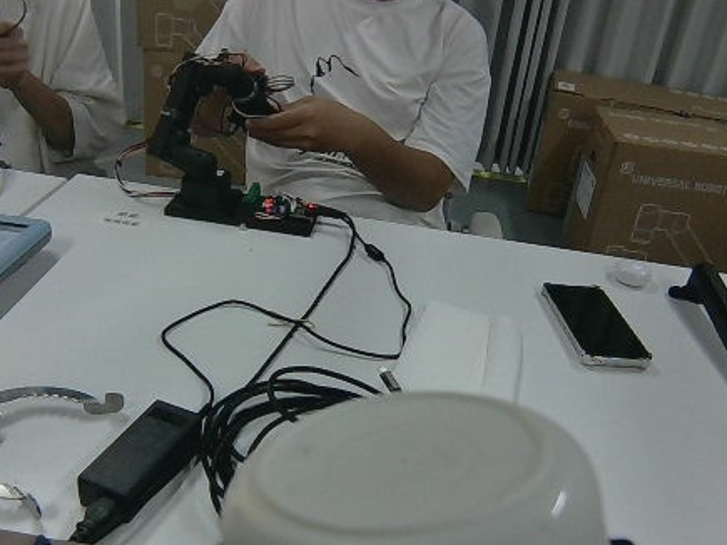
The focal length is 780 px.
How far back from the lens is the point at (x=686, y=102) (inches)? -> Approximately 115.3 in.
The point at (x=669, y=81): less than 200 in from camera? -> yes
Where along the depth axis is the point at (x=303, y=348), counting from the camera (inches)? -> 31.6 in or so.
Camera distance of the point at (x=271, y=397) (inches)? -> It's about 27.5 in away.
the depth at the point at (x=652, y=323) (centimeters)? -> It's about 92.5 cm away.
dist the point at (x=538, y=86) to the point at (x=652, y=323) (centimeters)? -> They're about 241.9 cm apart.
